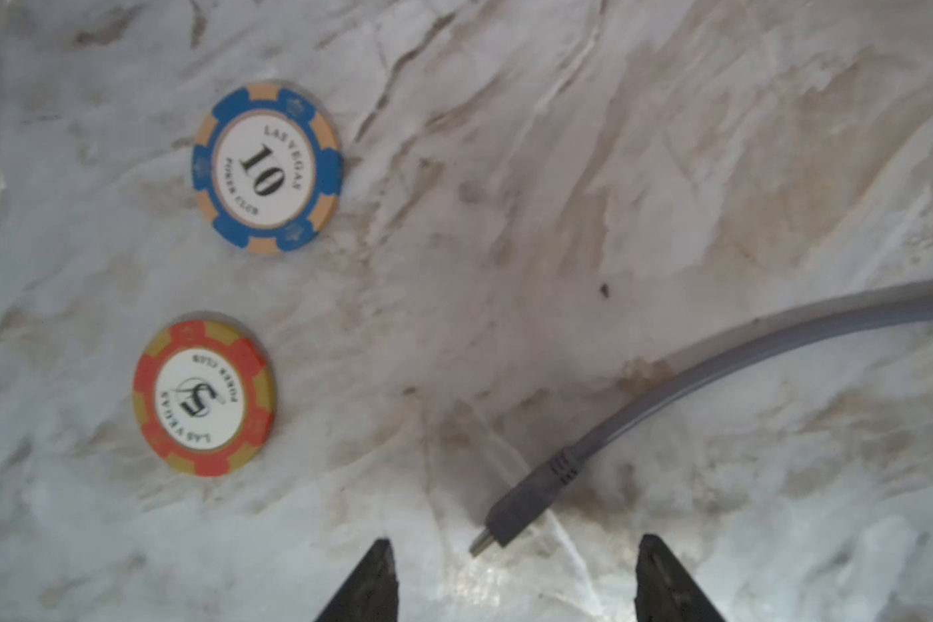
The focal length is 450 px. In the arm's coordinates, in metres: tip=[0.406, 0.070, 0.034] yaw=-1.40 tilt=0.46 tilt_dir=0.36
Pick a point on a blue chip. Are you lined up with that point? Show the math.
Blue chip: pixel (267, 168)
Where the gripper would land: (520, 525)
Gap right in the image ≈ -0.067 m
Gap up in the image ≈ 0.084 m
Image right, in the arm's axes = (cos(yaw), sin(yaw)) = (cos(-1.40), sin(-1.40)) = (0.170, -0.985)
Image up, in the arm's axes = (-sin(yaw), cos(yaw)) = (0.985, 0.170)
Move = gap right · image right + gap up · image up = -0.067 · (0.170, -0.985) + 0.084 · (0.985, 0.170) = (0.071, 0.080) m
Target = tip + move = (0.406, 0.070) + (0.071, 0.080) = (0.477, 0.150) m
Length of the move = √(0.071² + 0.080²) = 0.107 m
Lined up (within 0.02 m)? 0.107 ≥ 0.02, so no
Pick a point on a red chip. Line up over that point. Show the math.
Red chip: pixel (204, 398)
Where the gripper would land: (520, 525)
Gap right in the image ≈ -0.087 m
Gap up in the image ≈ 0.026 m
Image right, in the arm's axes = (cos(yaw), sin(yaw)) = (cos(-1.40), sin(-1.40)) = (0.170, -0.985)
Image up, in the arm's axes = (-sin(yaw), cos(yaw)) = (0.985, 0.170)
Move = gap right · image right + gap up · image up = -0.087 · (0.170, -0.985) + 0.026 · (0.985, 0.170) = (0.011, 0.090) m
Target = tip + move = (0.406, 0.070) + (0.011, 0.090) = (0.417, 0.160) m
Length of the move = √(0.011² + 0.090²) = 0.091 m
Lined up already (within 0.02 m)? 0.091 ≥ 0.02, so no
